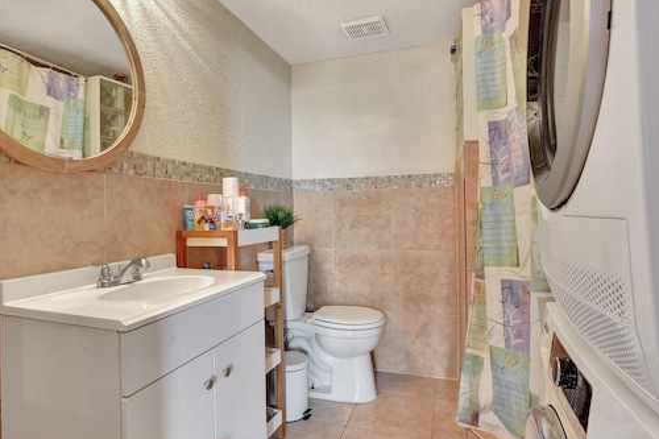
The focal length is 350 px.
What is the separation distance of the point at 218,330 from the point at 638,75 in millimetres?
1055

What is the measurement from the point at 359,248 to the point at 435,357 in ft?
2.87

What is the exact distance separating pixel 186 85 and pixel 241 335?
44.3 inches

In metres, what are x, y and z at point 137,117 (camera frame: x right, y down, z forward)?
(-0.72, -0.38, 1.25)

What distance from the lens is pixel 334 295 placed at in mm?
2543

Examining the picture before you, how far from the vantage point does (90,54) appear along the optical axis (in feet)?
3.66

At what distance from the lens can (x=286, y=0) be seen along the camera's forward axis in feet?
5.89

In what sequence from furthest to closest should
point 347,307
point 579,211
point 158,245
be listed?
point 347,307, point 158,245, point 579,211

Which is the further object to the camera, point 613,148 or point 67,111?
point 67,111

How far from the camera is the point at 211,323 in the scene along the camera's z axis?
101 cm

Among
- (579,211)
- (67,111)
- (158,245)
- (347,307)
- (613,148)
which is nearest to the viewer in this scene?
(613,148)

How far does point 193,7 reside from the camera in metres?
1.58

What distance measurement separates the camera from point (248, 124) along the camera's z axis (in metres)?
2.04

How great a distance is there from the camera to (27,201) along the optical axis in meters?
0.94

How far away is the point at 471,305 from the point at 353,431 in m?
0.88

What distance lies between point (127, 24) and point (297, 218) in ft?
5.34

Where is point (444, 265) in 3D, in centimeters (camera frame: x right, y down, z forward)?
(75, 30, 233)

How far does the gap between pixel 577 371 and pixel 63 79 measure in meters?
1.47

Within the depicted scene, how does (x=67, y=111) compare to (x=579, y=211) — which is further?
(x=67, y=111)

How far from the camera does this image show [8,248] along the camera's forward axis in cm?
90

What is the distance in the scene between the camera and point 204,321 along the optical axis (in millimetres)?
975

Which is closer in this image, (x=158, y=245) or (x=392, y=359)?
(x=158, y=245)

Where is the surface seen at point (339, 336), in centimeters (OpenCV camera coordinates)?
(5, 66, 198)
